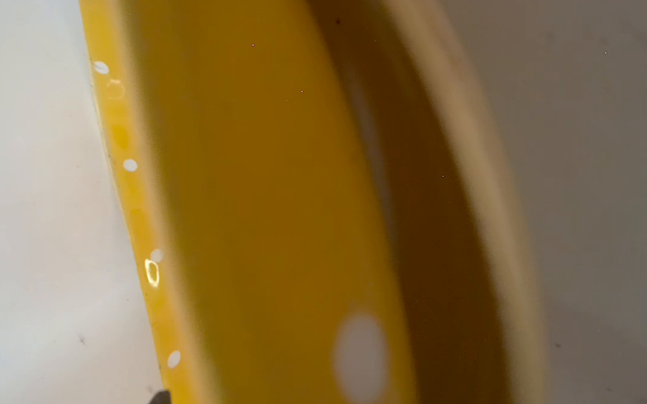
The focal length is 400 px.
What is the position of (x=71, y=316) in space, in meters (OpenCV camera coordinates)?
(-0.123, 0.052, 0.184)

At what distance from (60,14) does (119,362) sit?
0.492 feet

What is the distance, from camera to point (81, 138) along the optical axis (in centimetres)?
16.5

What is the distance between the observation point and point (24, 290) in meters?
0.166

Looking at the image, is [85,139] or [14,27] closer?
[14,27]

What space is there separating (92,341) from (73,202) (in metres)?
0.067

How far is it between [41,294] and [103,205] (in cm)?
4.7

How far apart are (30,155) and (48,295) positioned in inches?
2.50

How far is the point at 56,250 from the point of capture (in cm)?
17.3

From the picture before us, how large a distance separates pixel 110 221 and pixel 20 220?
39mm

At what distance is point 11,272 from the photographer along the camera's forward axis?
16.0cm

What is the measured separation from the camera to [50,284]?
174mm

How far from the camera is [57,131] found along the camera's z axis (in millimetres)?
157

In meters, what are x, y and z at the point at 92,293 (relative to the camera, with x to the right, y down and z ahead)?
(-0.116, 0.043, 0.189)

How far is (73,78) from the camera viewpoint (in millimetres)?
153

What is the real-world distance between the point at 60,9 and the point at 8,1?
17 mm

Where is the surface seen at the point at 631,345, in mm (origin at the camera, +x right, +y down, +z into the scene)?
(69, 30, 107)

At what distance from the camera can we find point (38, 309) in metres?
0.172

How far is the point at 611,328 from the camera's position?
108mm
